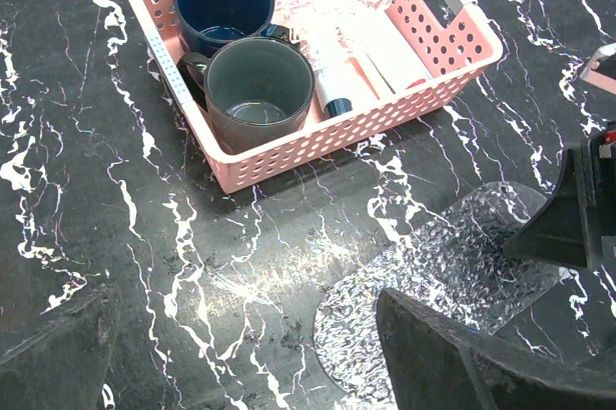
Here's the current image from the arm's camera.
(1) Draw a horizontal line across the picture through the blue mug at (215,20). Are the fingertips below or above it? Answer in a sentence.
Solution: The fingertips appear below the blue mug at (215,20) in the picture.
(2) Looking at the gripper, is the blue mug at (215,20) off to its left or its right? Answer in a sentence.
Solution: Horizontally, the blue mug at (215,20) is offset from the gripper to the left.
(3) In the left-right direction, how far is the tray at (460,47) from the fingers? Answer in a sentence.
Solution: In the left-right direction, the tray at (460,47) is displaced from the claw by 8.2 inches to the right.
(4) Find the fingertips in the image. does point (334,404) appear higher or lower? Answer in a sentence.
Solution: In the image, point (334,404) appears lower than the fingertips.
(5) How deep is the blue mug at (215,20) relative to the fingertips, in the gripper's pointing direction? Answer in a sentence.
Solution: The fingertips would come level with the blue mug at (215,20) after a forward move of 14.7 inches.
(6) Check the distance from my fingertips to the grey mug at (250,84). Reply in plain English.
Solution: Straight-line range from the fingertips to the grey mug at (250,84): 11.9 inches.
